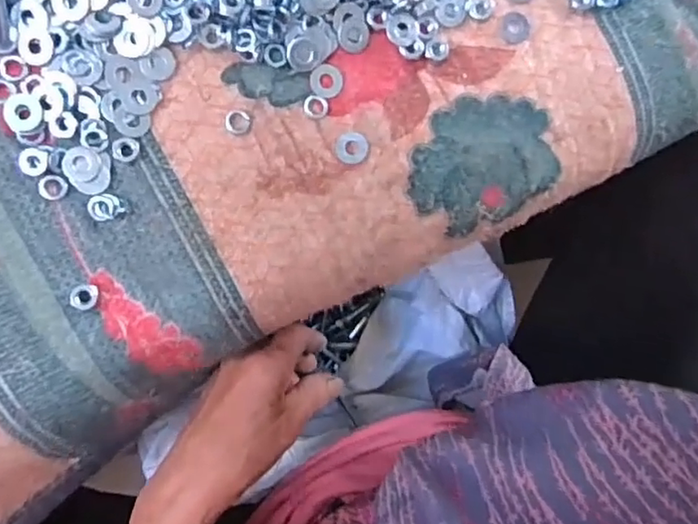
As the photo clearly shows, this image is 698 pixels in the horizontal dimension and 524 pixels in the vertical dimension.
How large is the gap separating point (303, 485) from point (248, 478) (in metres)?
0.06

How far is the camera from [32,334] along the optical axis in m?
0.32

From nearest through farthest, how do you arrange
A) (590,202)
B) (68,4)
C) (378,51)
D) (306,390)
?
(68,4)
(378,51)
(306,390)
(590,202)

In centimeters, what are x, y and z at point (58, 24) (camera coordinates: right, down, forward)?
(-14.9, -12.2, 31.4)

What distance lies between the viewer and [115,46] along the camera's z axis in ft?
1.06

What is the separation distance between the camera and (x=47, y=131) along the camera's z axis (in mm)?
318

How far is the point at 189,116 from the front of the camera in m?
0.34

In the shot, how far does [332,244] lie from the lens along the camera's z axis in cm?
34.9

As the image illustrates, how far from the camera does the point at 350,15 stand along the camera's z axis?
34.6cm

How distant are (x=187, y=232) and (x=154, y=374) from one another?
0.09m

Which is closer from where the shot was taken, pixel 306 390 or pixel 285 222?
pixel 285 222

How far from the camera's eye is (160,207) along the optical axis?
33.2cm

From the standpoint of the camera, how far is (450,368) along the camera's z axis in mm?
517

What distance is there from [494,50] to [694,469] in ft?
0.85

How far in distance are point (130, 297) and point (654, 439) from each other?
256mm

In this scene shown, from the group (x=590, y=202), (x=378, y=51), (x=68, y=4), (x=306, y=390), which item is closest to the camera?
(x=68, y=4)

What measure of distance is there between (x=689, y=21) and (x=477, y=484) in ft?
1.02

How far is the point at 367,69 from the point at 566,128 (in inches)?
5.04

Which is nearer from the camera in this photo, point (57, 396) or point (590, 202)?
point (57, 396)

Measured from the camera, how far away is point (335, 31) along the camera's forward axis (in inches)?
13.63

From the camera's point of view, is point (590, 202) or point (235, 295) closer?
point (235, 295)

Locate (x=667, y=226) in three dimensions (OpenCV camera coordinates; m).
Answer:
(0.254, -0.028, 0.486)

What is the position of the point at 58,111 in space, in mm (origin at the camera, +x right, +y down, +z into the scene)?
(-151, -78, 317)
